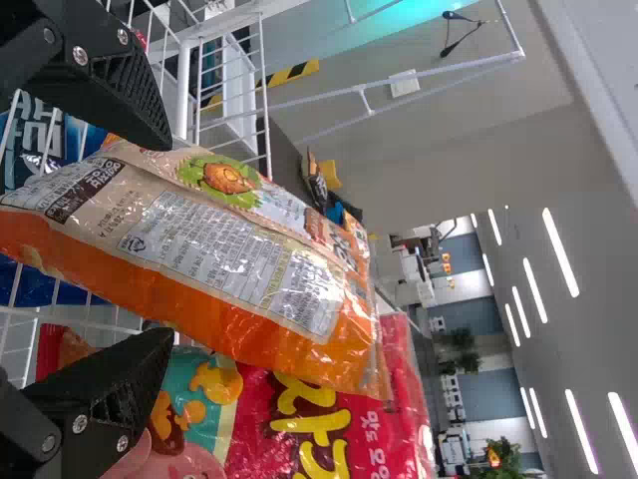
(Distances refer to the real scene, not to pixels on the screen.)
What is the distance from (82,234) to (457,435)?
868.8 cm

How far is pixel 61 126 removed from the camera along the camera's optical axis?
1.008 feet

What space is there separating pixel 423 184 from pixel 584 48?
1.563 meters

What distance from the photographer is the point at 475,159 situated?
167.8 centimetres

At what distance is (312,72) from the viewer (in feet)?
6.220

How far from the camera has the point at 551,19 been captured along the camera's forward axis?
0.977ft

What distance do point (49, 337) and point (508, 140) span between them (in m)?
1.700

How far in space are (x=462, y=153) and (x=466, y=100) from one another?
8.32 inches

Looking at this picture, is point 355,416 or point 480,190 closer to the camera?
point 355,416

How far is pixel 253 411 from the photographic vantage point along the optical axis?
20.5cm

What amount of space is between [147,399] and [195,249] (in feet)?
0.256

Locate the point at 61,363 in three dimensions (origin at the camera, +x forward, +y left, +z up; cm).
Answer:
(22.0, 14.8, -7.2)

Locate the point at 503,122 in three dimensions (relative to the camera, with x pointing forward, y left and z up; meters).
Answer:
(1.475, -0.681, 0.435)

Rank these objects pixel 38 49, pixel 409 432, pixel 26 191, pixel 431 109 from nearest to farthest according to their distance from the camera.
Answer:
1. pixel 38 49
2. pixel 26 191
3. pixel 409 432
4. pixel 431 109

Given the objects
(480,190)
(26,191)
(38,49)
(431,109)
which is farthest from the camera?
(480,190)

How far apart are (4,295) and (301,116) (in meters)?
1.619

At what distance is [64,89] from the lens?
0.115 meters

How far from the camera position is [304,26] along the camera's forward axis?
1.878 m

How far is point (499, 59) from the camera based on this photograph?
1325 millimetres

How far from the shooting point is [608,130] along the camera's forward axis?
0.840 feet

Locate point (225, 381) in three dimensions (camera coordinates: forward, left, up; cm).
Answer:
(21.0, 5.2, -7.7)

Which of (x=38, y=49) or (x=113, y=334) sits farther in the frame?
(x=113, y=334)

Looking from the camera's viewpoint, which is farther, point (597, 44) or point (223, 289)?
point (597, 44)
